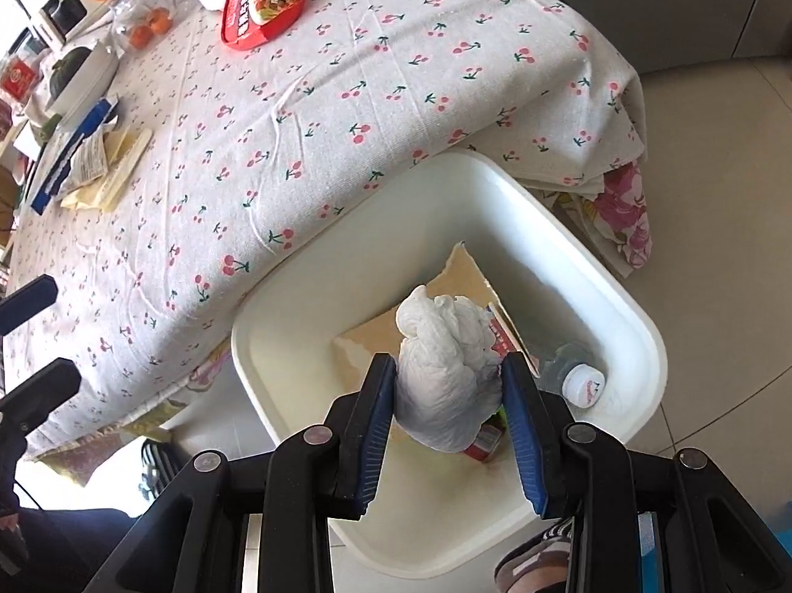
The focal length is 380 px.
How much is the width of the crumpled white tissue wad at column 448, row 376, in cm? It's about 3.1cm across.
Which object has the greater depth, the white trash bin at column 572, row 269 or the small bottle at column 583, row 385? I think the small bottle.
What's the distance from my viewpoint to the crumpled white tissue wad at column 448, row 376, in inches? I'd estimate 3.9in.
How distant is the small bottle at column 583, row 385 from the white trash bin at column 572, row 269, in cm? Best guess: 9.7cm.
